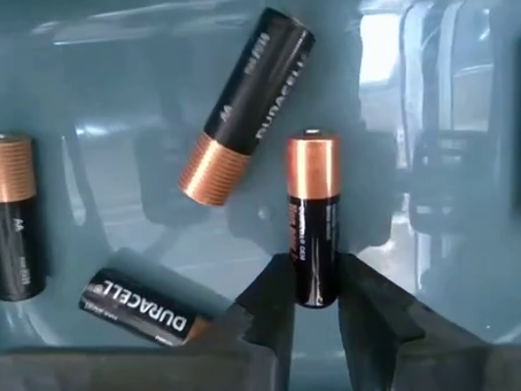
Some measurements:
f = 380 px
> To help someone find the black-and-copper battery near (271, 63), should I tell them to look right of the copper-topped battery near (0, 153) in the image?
Yes
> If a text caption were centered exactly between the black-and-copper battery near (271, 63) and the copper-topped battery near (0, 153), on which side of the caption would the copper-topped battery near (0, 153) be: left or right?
Left
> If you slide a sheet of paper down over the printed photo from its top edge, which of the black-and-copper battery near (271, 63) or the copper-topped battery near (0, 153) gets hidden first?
The black-and-copper battery
